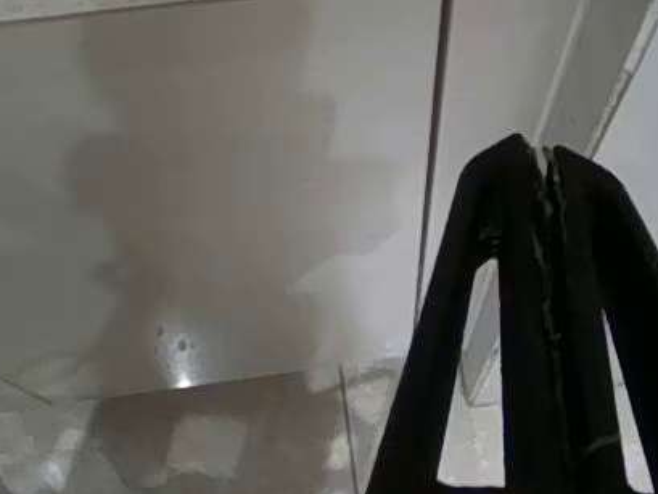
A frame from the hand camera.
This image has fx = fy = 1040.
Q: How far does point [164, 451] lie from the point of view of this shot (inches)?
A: 42.8
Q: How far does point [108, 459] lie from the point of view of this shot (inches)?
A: 42.8
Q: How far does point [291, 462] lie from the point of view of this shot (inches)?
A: 42.5
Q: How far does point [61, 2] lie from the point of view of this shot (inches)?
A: 12.0
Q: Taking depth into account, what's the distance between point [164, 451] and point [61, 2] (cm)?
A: 83.4
